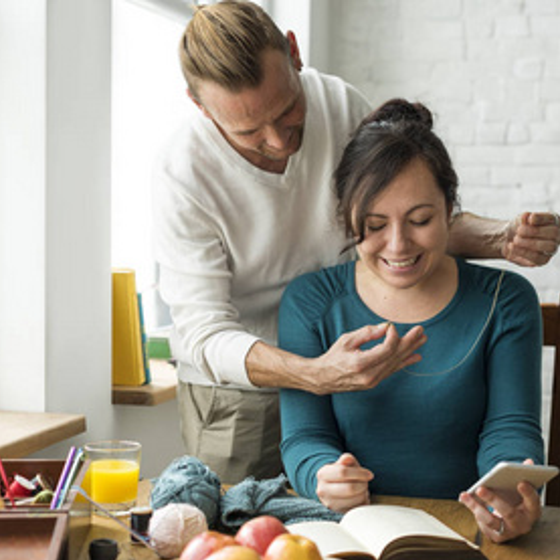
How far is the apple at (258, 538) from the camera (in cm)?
120.5
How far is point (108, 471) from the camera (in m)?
1.56
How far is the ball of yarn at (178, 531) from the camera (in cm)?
137.9
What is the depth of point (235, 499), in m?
1.50
